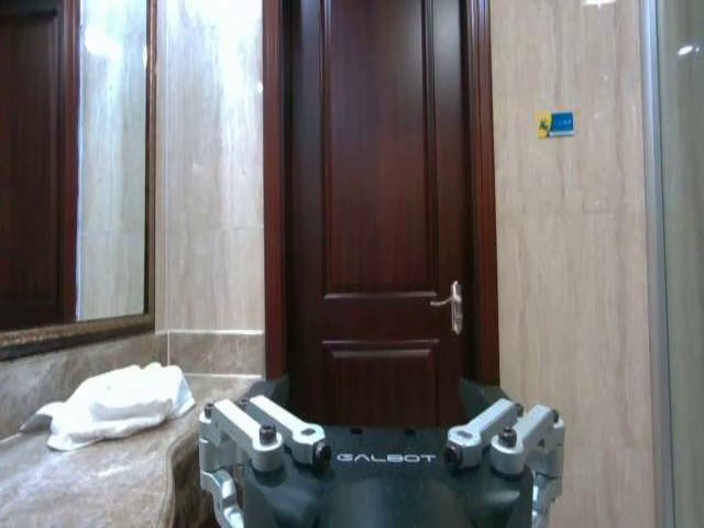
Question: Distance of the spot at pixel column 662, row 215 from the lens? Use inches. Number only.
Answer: 46

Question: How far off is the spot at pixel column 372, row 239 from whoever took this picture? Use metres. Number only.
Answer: 1.37

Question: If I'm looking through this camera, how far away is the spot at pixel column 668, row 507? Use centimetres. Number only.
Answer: 112

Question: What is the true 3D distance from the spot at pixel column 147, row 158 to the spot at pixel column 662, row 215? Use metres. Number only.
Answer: 1.74

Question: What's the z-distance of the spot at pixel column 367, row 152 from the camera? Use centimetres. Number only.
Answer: 138

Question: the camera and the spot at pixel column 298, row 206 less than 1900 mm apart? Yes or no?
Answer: Yes

